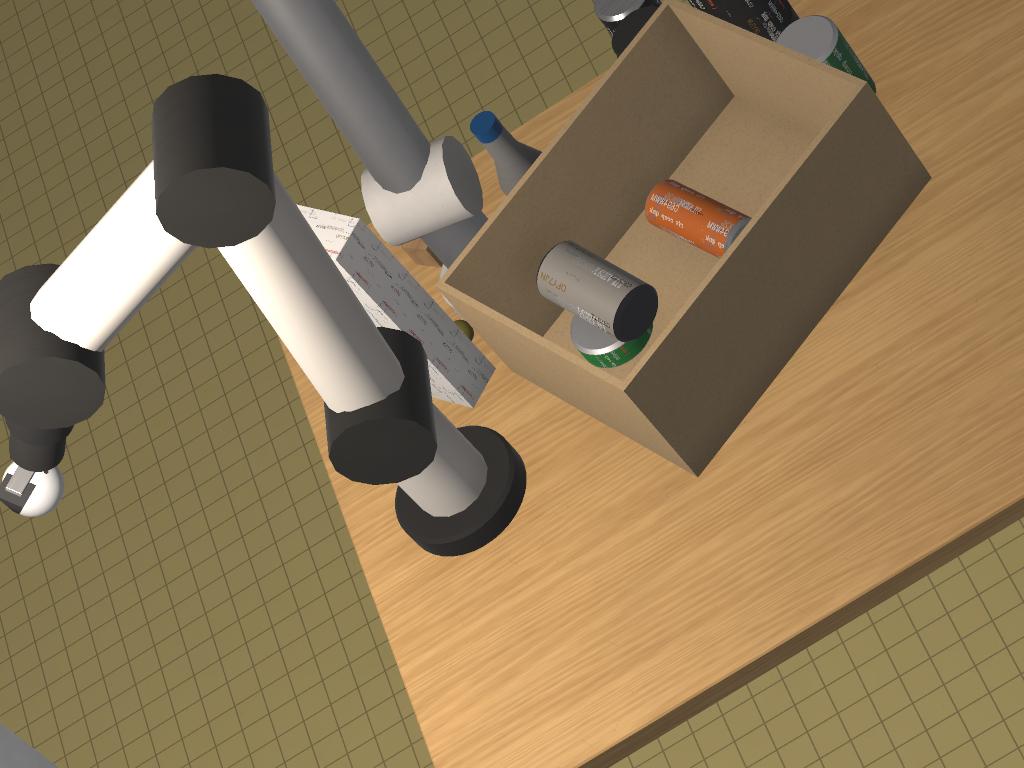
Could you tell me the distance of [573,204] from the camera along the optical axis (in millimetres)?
3549

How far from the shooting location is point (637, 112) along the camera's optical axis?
11.680 feet

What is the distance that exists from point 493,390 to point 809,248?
0.416 meters

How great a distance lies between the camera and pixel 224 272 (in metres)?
5.196

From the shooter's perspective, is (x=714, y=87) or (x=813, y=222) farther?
(x=714, y=87)

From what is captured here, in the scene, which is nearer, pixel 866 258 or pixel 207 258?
pixel 866 258

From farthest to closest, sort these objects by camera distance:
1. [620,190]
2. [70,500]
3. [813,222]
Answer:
[70,500]
[620,190]
[813,222]

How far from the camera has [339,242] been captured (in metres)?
3.392

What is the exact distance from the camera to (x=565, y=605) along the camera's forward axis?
3.384 metres

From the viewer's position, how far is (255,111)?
10.109 feet

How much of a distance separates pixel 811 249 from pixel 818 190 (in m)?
0.064

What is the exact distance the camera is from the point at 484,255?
349.2cm

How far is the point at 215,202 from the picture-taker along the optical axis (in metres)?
3.042

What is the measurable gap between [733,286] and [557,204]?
0.293 m

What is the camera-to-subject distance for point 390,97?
3.460 m

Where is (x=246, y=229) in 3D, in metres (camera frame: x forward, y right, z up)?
(3.075, -0.245, 0.143)

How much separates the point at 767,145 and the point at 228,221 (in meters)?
0.755

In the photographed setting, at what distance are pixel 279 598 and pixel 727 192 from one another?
1.416 metres

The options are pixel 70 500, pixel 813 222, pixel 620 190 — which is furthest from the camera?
pixel 70 500

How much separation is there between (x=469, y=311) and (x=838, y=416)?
406 millimetres

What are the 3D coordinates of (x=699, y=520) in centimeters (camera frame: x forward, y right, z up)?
(335.9, 18.9, -13.8)

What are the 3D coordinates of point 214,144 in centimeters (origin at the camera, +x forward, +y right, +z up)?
(302.5, -27.0, 21.8)
